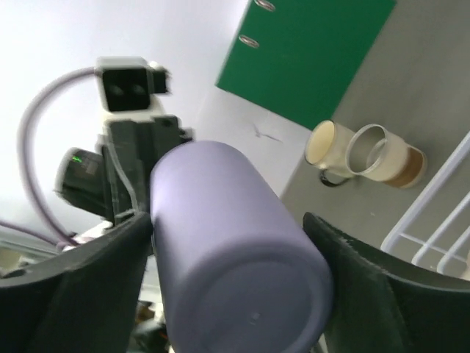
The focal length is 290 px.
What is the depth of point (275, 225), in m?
0.098
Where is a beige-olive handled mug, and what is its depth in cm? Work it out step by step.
Location: (402, 168)
Edge pixels: (379, 181), (394, 134)
Apparent size = sqrt((394 - 379)^2 + (181 - 134)^2) = 49 px
Actual size: about 6.8 cm
Depth = focal length * actual size / apparent size = 290 * 6.8 / 49 = 40.2 cm
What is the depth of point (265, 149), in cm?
81.5
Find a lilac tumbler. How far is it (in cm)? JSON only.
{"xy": [247, 282], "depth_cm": 9.1}
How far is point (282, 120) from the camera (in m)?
0.786
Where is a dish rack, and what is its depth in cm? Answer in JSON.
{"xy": [460, 152], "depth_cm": 25.1}
